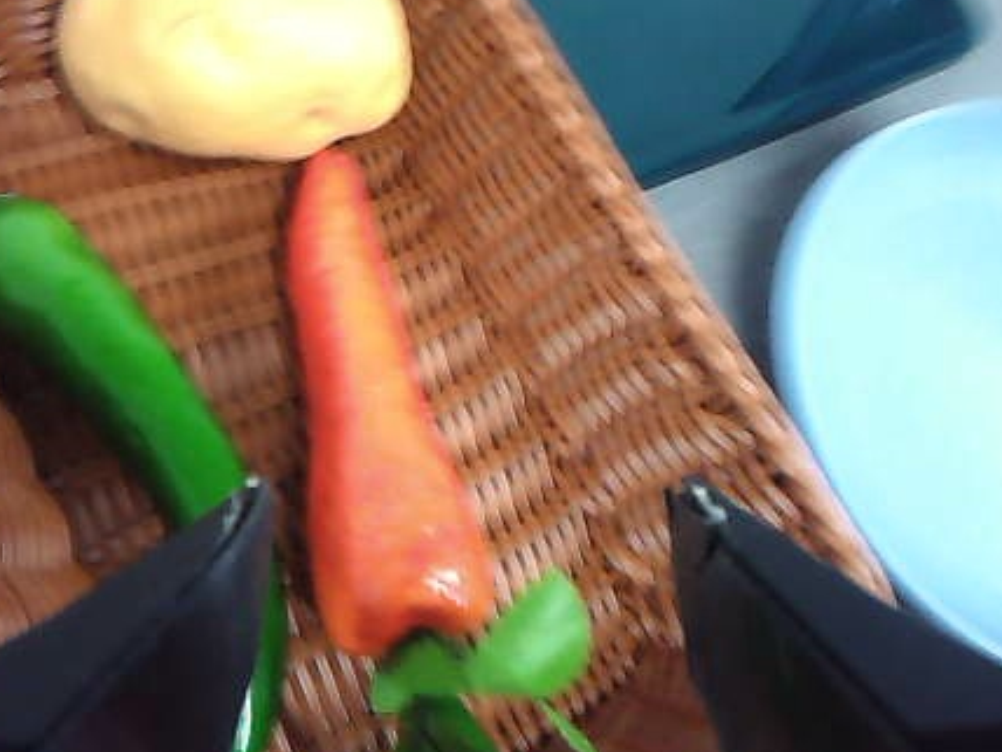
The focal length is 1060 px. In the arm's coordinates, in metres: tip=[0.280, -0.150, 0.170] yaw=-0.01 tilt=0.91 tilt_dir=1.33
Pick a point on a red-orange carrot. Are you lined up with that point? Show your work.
Red-orange carrot: at (401, 558)
Going straight down, the gripper lands at: (297, 714)
Offset right in the picture: about 0.015 m
Offset up in the picture: about 0.027 m
Picture right, in the arm's axes = (cos(yaw), sin(yaw)) = (cos(-0.01), sin(-0.01)) = (1.000, -0.010)
Picture up, in the arm's axes = (-sin(yaw), cos(yaw)) = (0.010, 1.000)
Move = offset right * picture right + offset up * picture up = 0.015 * (1.000, -0.010) + 0.027 * (0.010, 1.000) = (0.015, 0.027) m
Goal = tip + move = (0.280, -0.150) + (0.015, 0.027) = (0.295, -0.123) m
Length of the move = sqrt(0.015^2 + 0.027^2) = 0.031 m
Lined up (within 0.02 m)? 0.031 >= 0.02, so no
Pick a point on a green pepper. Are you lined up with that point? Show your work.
Green pepper: at (26, 265)
Going straight down, the gripper lands at: (297, 714)
Offset right in the picture: about -0.078 m
Offset up in the picture: about 0.089 m
Picture right, in the arm's axes = (cos(yaw), sin(yaw)) = (cos(-0.01), sin(-0.01)) = (1.000, -0.010)
Picture up, in the arm's axes = (-sin(yaw), cos(yaw)) = (0.010, 1.000)
Move = offset right * picture right + offset up * picture up = -0.078 * (1.000, -0.010) + 0.089 * (0.010, 1.000) = (-0.077, 0.090) m
Goal = tip + move = (0.280, -0.150) + (-0.077, 0.090) = (0.203, -0.060) m
Length of the move = sqrt((-0.077)^2 + 0.090^2) = 0.118 m
Lined up (within 0.02 m)? 0.118 >= 0.02, so no
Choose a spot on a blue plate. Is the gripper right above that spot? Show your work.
Blue plate: at (989, 282)
Going straight down, the gripper lands at: (297, 714)
Offset right in the picture: about 0.251 m
Offset up in the picture: about 0.168 m
Picture right, in the arm's axes = (cos(yaw), sin(yaw)) = (cos(-0.01), sin(-0.01)) = (1.000, -0.010)
Picture up, in the arm's axes = (-sin(yaw), cos(yaw)) = (0.010, 1.000)
Move = offset right * picture right + offset up * picture up = 0.251 * (1.000, -0.010) + 0.168 * (0.010, 1.000) = (0.253, 0.165) m
Goal = tip + move = (0.280, -0.150) + (0.253, 0.165) = (0.533, 0.015) m
Length of the move = sqrt(0.253^2 + 0.165^2) = 0.302 m
Lined up (within 0.02 m)? 0.302 >= 0.02, so no
